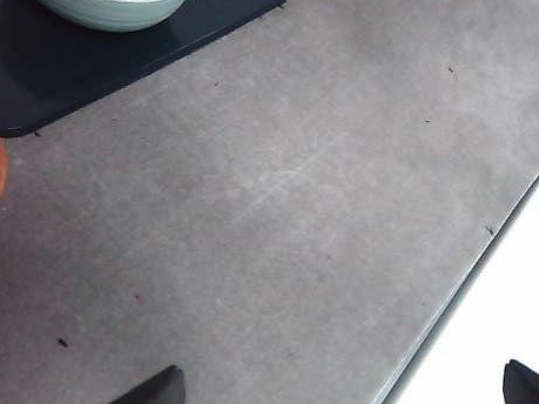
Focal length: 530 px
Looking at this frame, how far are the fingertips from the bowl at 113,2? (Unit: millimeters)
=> 272
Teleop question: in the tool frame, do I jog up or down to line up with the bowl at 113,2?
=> up
